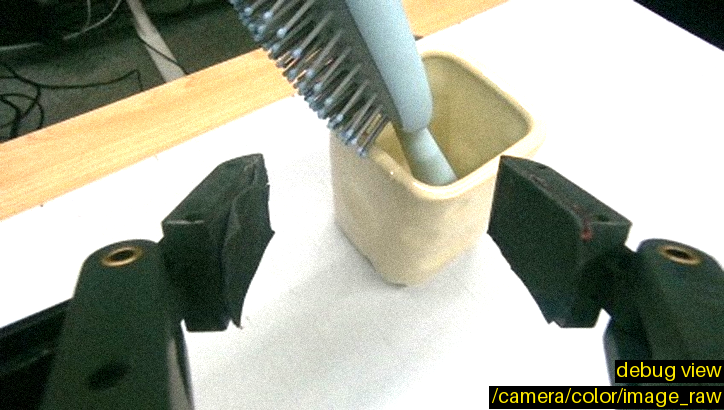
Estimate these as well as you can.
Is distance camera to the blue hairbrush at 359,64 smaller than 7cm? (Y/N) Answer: N
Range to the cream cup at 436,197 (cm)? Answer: 14.4cm
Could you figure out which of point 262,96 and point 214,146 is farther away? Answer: point 262,96
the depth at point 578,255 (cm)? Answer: 7.7cm
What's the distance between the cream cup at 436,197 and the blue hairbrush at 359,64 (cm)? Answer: 5.8cm
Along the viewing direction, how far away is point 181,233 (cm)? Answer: 7.5cm
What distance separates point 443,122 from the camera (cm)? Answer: 22.4cm
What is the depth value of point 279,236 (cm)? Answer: 25.1cm
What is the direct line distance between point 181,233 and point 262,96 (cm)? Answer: 29.6cm
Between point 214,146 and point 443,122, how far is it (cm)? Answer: 17.7cm
